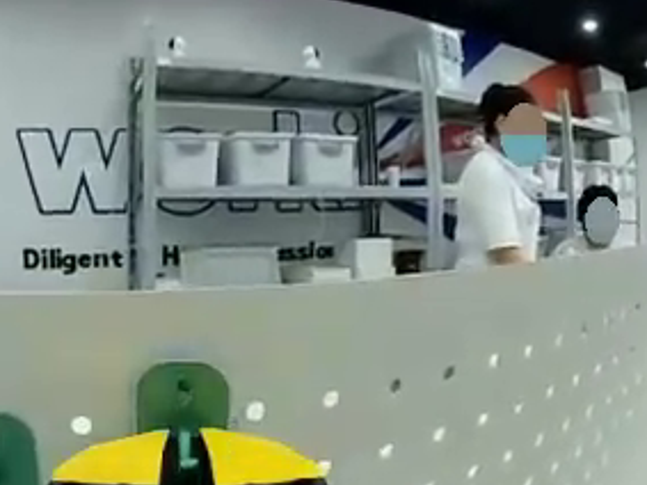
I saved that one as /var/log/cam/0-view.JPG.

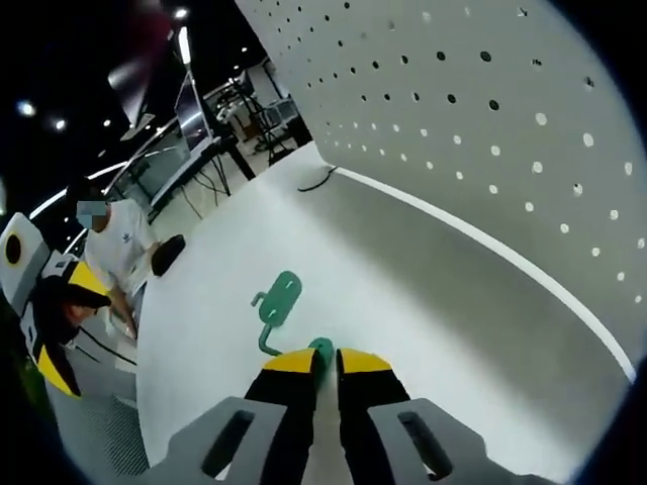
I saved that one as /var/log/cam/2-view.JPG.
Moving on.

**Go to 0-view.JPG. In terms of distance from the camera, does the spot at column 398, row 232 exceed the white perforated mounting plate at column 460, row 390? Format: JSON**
{"result": true}

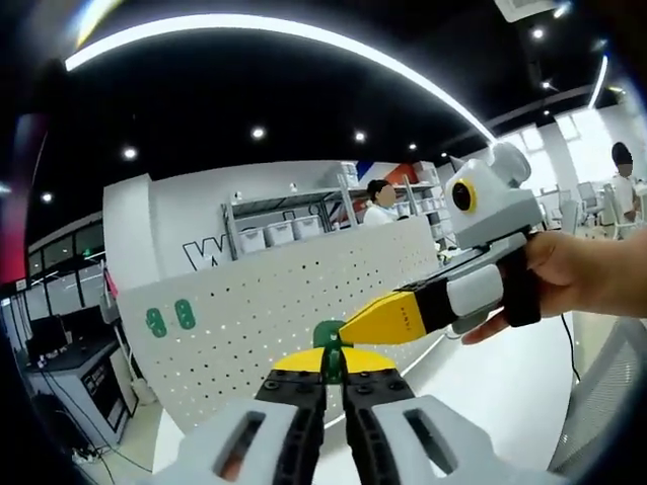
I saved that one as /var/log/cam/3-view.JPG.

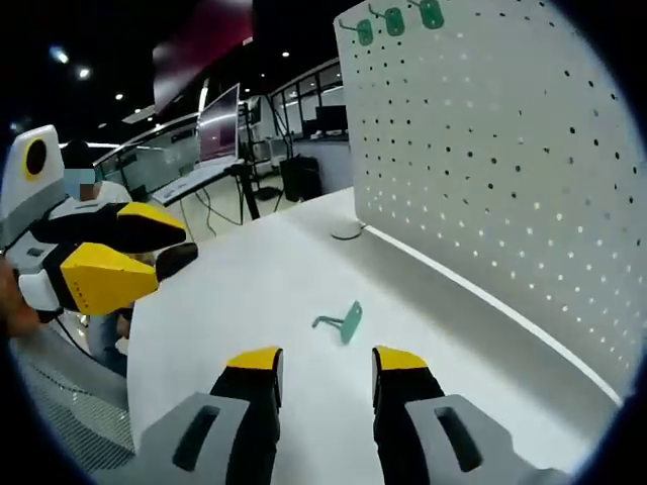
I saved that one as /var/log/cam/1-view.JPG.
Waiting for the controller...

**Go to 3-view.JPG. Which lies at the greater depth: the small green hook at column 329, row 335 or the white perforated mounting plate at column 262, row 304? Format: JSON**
{"result": "white perforated mounting plate"}

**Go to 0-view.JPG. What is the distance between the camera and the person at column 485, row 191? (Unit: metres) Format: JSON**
{"result_m": 1.59}

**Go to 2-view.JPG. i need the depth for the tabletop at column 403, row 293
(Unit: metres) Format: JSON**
{"result_m": 0.13}

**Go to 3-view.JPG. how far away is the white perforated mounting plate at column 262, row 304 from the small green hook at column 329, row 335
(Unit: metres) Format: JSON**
{"result_m": 0.22}

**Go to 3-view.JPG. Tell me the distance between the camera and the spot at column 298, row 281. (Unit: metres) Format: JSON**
{"result_m": 0.35}

